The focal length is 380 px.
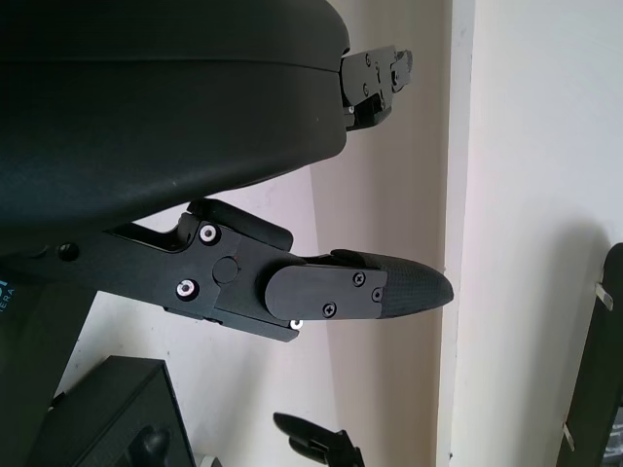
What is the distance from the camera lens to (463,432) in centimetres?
84.5

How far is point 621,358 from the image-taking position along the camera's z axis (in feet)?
2.016

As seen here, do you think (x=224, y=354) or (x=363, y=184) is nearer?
(x=224, y=354)

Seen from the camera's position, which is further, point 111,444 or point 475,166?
point 475,166

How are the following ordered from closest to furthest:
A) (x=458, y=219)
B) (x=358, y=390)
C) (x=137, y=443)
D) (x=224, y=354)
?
1. (x=137, y=443)
2. (x=224, y=354)
3. (x=458, y=219)
4. (x=358, y=390)

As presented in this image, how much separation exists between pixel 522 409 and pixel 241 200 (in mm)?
784

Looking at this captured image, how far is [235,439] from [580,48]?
24.38 inches

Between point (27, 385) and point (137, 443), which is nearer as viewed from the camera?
point (27, 385)

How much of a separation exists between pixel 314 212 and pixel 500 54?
329mm

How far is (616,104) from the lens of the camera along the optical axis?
524mm

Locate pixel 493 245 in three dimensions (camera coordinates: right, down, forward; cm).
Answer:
(30.2, 2.6, 62.9)

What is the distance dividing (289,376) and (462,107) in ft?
1.294

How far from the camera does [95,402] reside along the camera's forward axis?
16.6cm

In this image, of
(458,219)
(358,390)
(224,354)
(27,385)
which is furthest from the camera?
(358,390)

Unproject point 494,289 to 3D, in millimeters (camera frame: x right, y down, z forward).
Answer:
(324, 104, 667)

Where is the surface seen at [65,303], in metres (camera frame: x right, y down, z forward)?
(-0.087, 0.026, 0.135)

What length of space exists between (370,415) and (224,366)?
20.96 inches

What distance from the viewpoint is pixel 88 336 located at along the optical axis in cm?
18.3

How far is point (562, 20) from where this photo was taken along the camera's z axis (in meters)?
0.479

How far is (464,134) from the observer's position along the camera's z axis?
18.10 inches

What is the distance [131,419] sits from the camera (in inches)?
6.63

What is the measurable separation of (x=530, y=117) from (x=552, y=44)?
3.67 inches

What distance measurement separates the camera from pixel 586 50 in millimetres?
494
